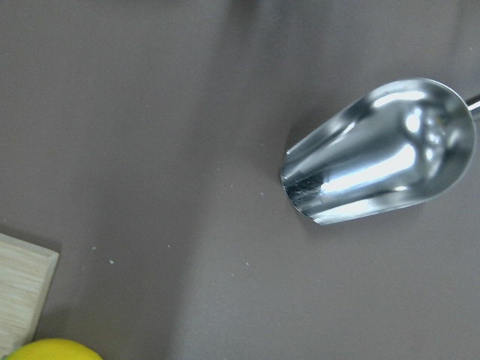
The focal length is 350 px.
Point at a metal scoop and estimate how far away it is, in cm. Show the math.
Pixel: (399, 146)
Endpoints: (369, 93), (397, 207)
Span in pixels = √((397 − 369)² + (207 − 93)²) = 117 px
Real span ≈ 9.5 cm
Depth = focal length × real span / span in pixels = 350 × 9.5 / 117 = 28.4 cm
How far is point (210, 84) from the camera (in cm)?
30.2
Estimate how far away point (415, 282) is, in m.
0.311
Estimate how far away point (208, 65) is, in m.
0.301
